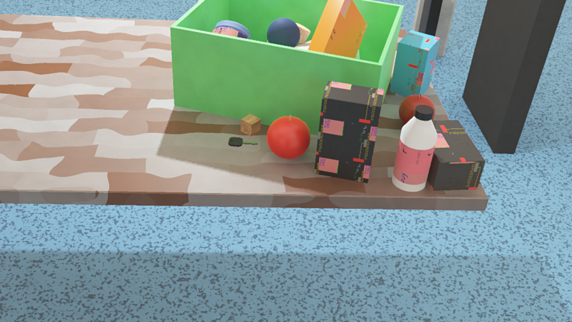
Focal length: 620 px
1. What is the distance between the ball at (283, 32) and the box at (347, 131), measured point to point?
27.8 cm
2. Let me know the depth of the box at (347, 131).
102.5 cm
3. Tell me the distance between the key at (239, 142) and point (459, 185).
40.3 cm
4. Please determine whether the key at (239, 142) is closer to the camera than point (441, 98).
yes
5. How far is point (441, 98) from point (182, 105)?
187.4 cm
